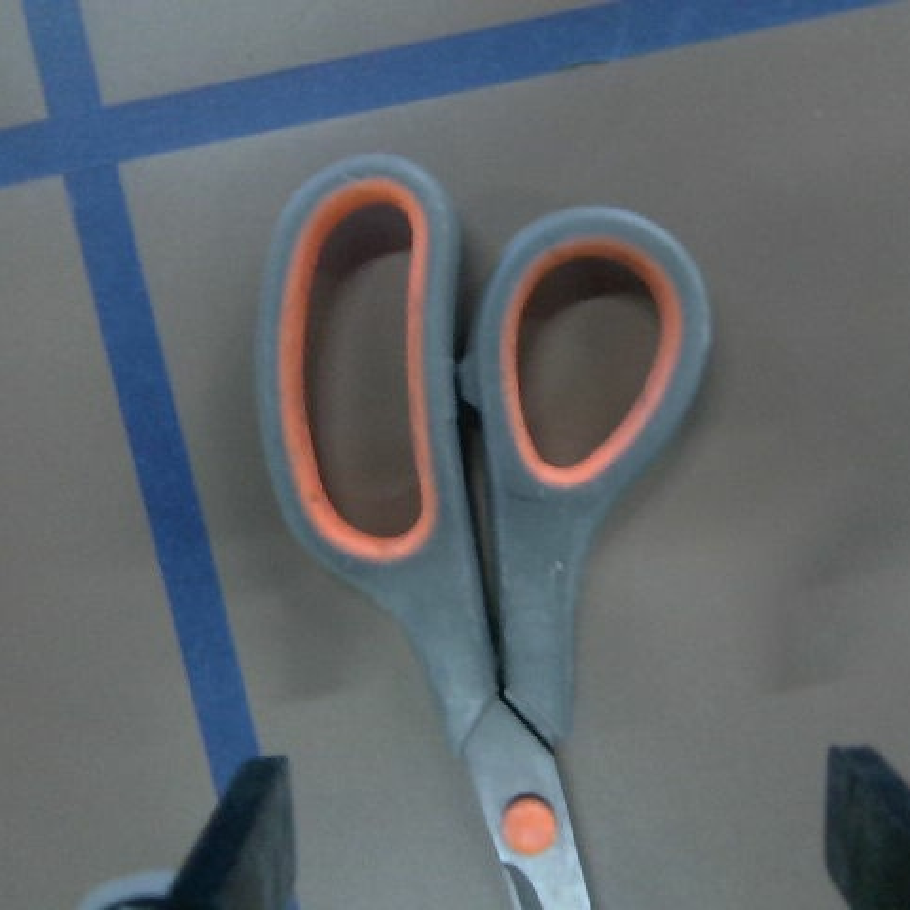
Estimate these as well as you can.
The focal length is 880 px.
Operator: displacement to the handle at <418, 569>, fingertip origin, gripper axes
A. left by 2.4 centimetres; down by 3.9 centimetres; back by 0.4 centimetres
B. right by 2.4 centimetres; down by 3.9 centimetres; back by 0.4 centimetres
C. left by 2.4 centimetres; up by 3.9 centimetres; back by 0.4 centimetres
D. right by 2.4 centimetres; up by 3.9 centimetres; back by 0.4 centimetres
Robot: C
